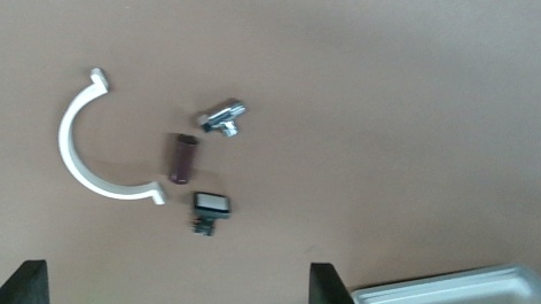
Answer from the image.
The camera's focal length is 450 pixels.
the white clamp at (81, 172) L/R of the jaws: left
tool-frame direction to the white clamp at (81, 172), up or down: down
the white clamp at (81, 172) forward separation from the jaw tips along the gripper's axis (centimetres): 41.9
